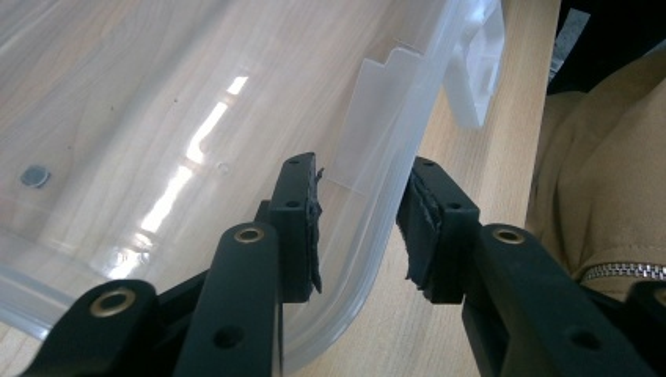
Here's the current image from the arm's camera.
Question: Measure the straight-line distance from the surface at column 44, row 250 to the bottom tub at pixel column 157, row 118.
Answer: 8.4 cm.

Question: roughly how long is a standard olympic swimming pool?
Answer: An Olympic swimming pool is 50 metres long.

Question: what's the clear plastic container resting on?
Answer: A light wood-grain surface.

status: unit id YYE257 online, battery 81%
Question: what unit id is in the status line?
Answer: YYE257

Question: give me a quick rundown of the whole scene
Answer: A black two-jaw gripper straddles the side wall of a clear plastic container on a light wood-grain surface. A small round grey item is at the left, and bright light reflects off the container's base. Brown fabric with a metal zipper shows at the right edge.

Question: is the surface at column 84, row 217 closer than 6.7 cm to the camera
Answer: No.

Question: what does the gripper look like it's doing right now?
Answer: It seems to be gripping, or about to grip, the wall of a clear plastic container.

Question: Give me the range from the camera to the bottom tub at pixel column 157, row 118.
Answer: 19.2 cm.

